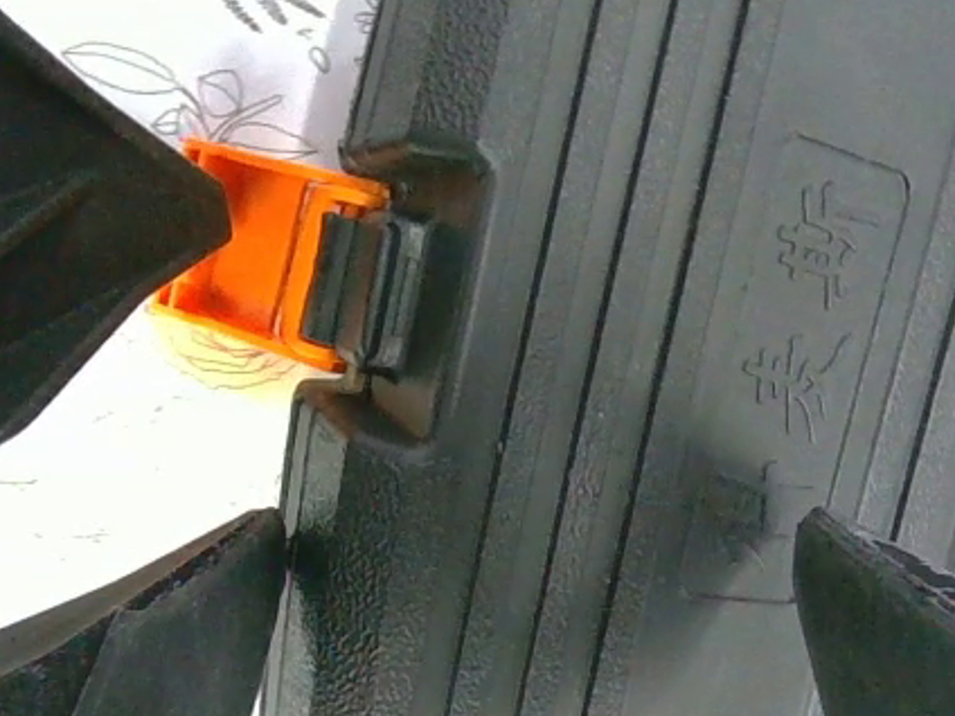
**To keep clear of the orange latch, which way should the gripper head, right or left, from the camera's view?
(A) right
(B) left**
A

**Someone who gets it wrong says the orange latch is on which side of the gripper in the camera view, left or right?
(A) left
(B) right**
B

